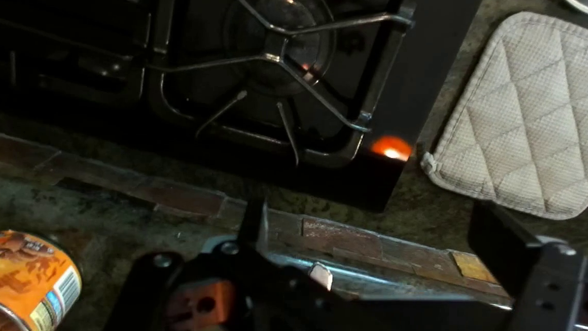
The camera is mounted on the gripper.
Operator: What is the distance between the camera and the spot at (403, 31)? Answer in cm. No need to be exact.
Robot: That's 34 centimetres.
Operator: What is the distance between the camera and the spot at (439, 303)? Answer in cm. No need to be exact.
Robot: That's 9 centimetres.
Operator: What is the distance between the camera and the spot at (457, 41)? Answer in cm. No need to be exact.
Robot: That's 38 centimetres.
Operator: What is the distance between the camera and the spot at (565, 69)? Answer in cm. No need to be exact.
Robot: That's 39 centimetres.
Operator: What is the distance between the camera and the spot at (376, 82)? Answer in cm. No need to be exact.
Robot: That's 37 centimetres.
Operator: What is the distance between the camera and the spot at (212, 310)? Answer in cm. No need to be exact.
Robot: That's 11 centimetres.
